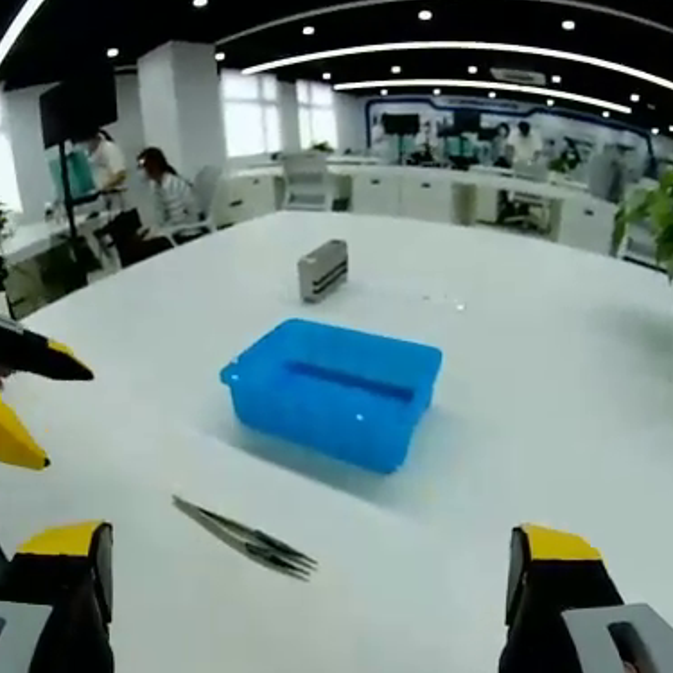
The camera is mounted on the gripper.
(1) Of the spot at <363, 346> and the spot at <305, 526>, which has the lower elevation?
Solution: the spot at <305, 526>
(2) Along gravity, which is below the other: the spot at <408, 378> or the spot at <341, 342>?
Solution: the spot at <408, 378>
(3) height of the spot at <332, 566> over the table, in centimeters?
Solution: 0.0 centimeters
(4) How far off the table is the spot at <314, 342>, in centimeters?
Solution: 3.4 centimeters
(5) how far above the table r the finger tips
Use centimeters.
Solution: 11.3 centimeters
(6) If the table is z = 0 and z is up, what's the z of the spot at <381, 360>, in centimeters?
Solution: 3.1 centimeters
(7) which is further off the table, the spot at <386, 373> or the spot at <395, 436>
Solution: the spot at <395, 436>
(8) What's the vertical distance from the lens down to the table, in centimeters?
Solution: 23.0 centimeters
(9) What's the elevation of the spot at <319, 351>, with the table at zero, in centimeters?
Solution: 2.5 centimeters
